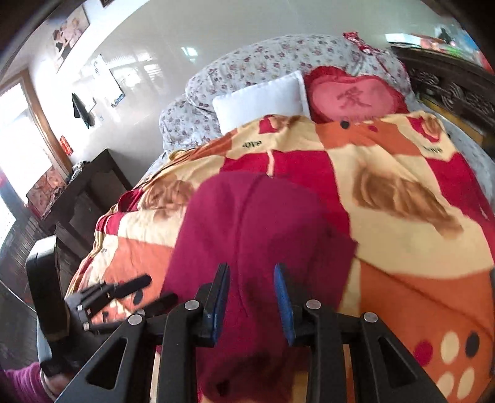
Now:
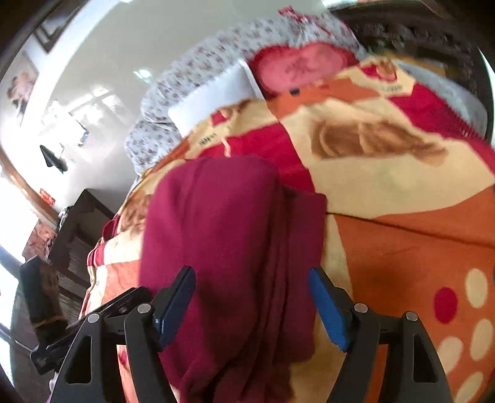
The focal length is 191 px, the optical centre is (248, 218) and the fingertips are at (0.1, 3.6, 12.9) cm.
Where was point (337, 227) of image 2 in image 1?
[360, 272]
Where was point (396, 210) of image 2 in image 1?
[409, 270]
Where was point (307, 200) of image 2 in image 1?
[341, 241]
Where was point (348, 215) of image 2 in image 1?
[370, 265]
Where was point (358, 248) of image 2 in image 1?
[371, 294]
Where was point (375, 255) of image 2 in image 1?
[382, 303]
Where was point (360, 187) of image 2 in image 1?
[385, 241]
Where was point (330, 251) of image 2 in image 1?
[349, 290]
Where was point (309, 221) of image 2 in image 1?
[339, 260]
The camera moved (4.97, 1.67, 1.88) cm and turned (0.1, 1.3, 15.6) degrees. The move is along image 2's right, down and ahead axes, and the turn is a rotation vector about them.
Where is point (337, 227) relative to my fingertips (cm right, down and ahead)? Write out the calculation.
In image 1: (360, 272)
Lens distortion: too large to triangulate
Estimated depth ≈ 16.9 cm
Right of the camera ≈ 8.6 cm
Down from the camera ≈ 0.9 cm
Offset = (right, down, depth) - fingertips = (8.6, 0.9, 16.9) - (0.1, 3.6, 12.9) = (8.5, -2.7, 4.0) cm
Between the fingers? no
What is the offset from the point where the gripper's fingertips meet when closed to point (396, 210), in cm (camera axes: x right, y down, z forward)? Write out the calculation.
In image 1: (409, 270)
Lens distortion: too large to triangulate
Estimated depth ≈ 14.0 cm
Right of the camera ≈ 14.0 cm
Down from the camera ≈ -0.8 cm
Offset = (right, down, depth) - fingertips = (14.0, -0.8, 14.0) - (0.1, 3.6, 12.9) = (13.9, -4.4, 1.1) cm
Between the fingers? no
